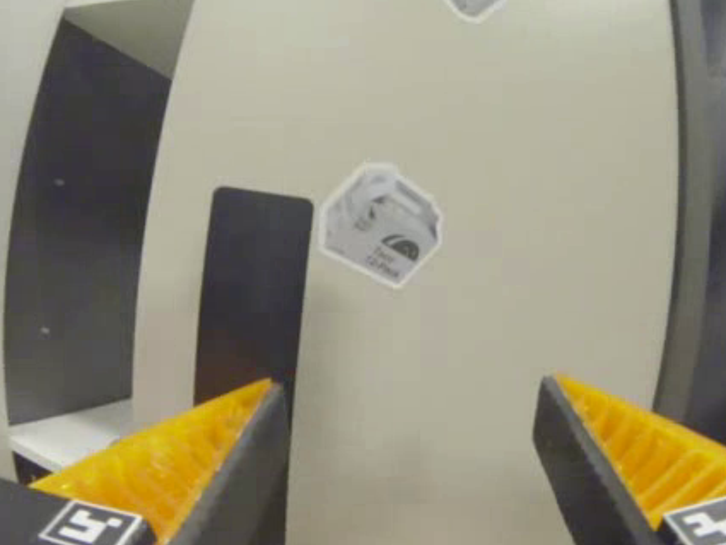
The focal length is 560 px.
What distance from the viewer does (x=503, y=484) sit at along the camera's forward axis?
0.264 meters

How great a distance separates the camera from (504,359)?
260mm

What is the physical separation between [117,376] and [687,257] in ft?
1.951

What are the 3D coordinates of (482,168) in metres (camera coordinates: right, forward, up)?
(0.057, 0.252, 0.056)

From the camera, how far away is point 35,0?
356 millimetres

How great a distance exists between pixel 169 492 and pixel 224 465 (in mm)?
17

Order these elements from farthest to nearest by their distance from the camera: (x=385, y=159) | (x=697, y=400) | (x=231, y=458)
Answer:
1. (x=697, y=400)
2. (x=385, y=159)
3. (x=231, y=458)

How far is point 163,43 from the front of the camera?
1.560 ft

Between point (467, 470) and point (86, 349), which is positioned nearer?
point (467, 470)

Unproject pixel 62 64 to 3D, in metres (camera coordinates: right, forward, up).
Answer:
(-0.289, 0.422, 0.206)

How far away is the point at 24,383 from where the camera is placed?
0.445 meters

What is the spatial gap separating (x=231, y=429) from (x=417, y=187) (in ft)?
0.521

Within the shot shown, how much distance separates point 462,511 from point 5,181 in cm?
44.0

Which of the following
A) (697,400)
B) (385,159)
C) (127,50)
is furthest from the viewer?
(697,400)

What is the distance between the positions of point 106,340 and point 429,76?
505mm

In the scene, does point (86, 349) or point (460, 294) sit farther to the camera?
point (86, 349)

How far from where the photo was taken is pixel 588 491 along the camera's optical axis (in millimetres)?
107

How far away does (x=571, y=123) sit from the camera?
252 mm

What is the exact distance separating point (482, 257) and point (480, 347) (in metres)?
0.050

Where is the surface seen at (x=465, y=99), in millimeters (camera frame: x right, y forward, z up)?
(50, 248, 94)

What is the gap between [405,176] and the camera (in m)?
0.250

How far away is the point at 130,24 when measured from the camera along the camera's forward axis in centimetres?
42.5

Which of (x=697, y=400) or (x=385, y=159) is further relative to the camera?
(x=697, y=400)
